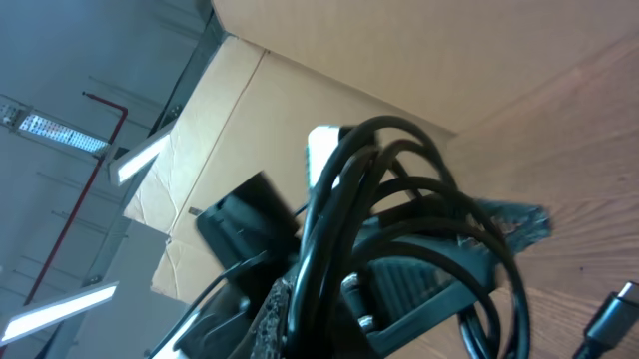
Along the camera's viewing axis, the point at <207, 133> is 98 cm out.
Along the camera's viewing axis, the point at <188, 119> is 98 cm out.
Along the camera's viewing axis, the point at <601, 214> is 38 cm out.
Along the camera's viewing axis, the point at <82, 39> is 304 cm out.
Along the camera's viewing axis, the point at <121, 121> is 326 cm out.
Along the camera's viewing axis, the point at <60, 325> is 316 cm out.
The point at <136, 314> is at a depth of 329 cm.
